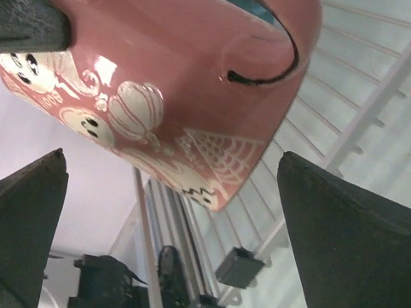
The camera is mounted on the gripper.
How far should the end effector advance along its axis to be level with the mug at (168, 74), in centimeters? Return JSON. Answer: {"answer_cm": 1.3}
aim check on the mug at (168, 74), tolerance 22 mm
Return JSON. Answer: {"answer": false}
